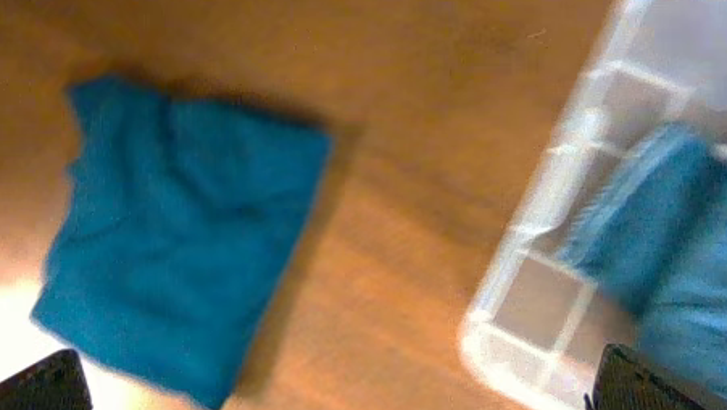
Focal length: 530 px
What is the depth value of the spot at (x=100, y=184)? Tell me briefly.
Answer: 0.433 m.
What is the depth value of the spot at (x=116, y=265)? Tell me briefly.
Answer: 0.422 m.
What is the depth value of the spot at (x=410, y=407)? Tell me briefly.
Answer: 0.431 m.
